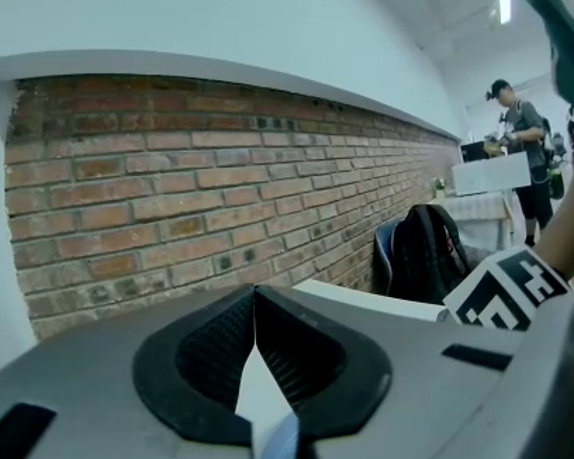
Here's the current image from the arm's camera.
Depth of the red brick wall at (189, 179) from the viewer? About 507 millimetres from the camera.
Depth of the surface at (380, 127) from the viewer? About 1254 millimetres from the camera.
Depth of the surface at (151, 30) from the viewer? About 281 millimetres from the camera.
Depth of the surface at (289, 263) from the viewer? About 729 millimetres from the camera.
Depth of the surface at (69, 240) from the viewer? About 329 millimetres from the camera.
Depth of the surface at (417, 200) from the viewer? About 1589 millimetres from the camera.
